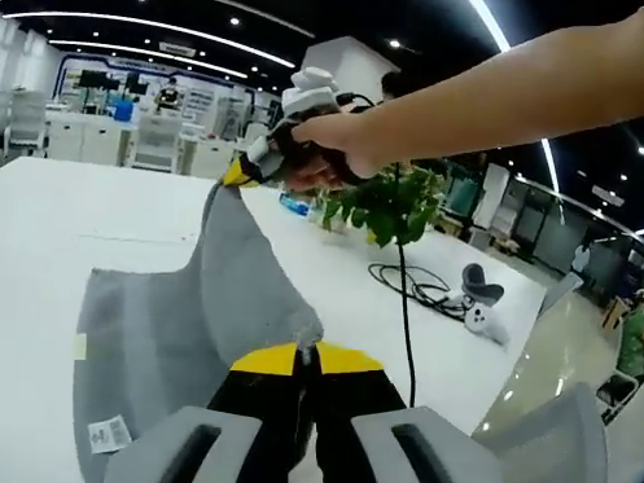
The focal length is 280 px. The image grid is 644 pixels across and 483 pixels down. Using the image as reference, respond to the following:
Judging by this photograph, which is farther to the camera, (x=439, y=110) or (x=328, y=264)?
(x=328, y=264)

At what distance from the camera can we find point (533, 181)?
5051mm

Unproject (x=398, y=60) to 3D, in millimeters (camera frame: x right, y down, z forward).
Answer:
(1222, -2816, 3504)

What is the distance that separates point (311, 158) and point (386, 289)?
17.31 inches

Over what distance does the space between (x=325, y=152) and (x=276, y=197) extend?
0.901m

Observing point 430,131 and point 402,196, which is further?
point 402,196

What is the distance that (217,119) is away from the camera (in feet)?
11.041

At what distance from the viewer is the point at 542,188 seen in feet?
15.994

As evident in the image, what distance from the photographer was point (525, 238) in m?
5.223

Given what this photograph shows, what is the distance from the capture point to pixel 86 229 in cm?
40.4

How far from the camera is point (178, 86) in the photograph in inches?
198.22

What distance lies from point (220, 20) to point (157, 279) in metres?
5.346

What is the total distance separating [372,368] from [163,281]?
40.8cm

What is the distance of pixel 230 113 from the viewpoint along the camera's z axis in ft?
11.028

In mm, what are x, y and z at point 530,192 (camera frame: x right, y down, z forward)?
(5028, -1067, 5121)

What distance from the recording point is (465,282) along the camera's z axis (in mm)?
763

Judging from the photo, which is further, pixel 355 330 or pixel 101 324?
pixel 355 330

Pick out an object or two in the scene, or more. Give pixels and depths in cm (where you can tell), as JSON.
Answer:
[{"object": "white table", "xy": [3, 241]}, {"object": "grey towel", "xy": [178, 326], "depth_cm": 32.0}, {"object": "black cable", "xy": [411, 281]}, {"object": "green plant", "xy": [386, 176]}, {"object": "white controller", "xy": [478, 316], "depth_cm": 56.5}]
